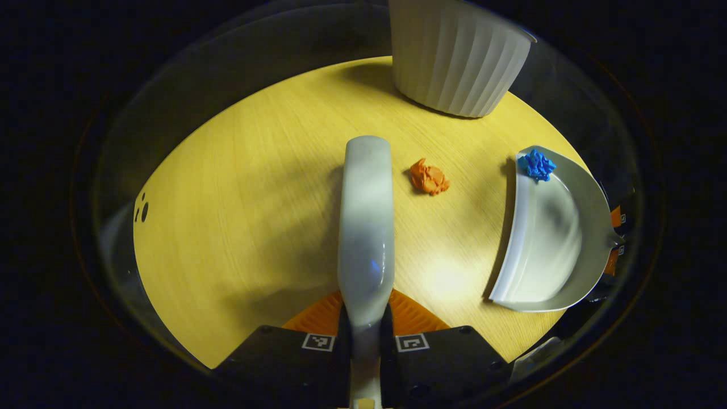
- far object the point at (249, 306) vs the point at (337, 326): point at (249, 306)
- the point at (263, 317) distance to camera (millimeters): 123
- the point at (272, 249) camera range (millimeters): 145
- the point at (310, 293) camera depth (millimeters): 133
